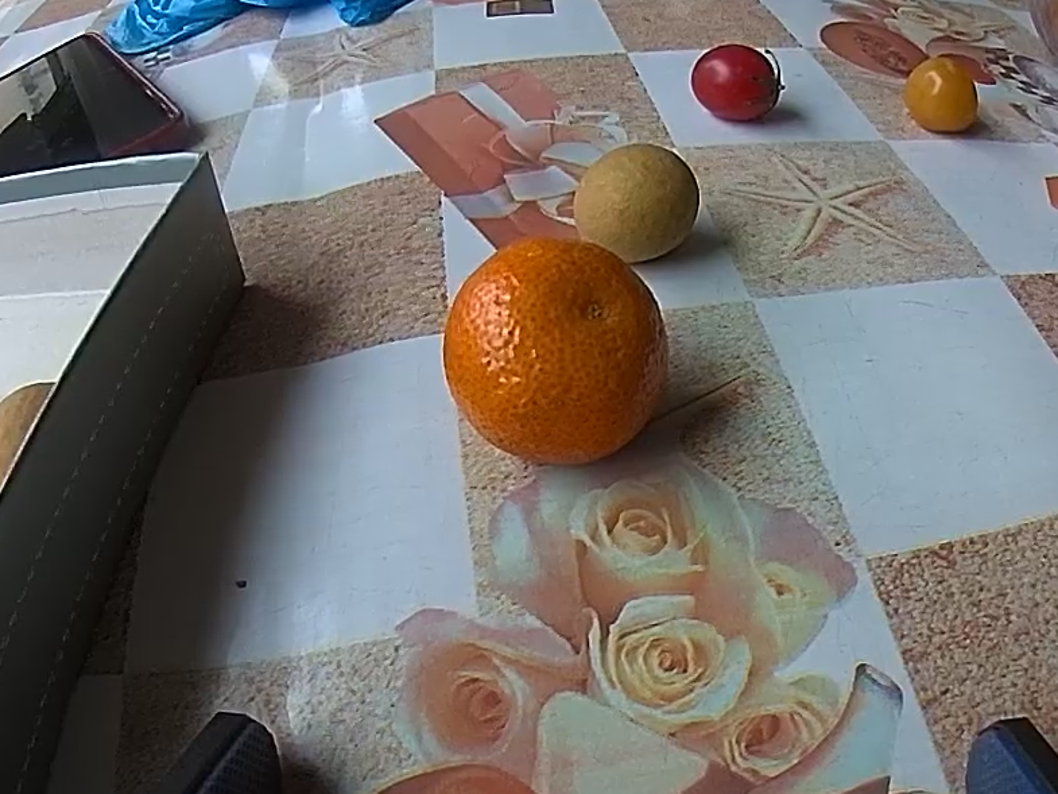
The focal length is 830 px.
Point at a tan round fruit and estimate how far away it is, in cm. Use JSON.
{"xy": [639, 198], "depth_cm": 16.5}
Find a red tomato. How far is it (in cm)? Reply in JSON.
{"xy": [736, 82], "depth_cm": 21.1}
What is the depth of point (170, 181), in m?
0.154
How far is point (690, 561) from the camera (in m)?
0.135
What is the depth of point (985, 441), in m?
0.151
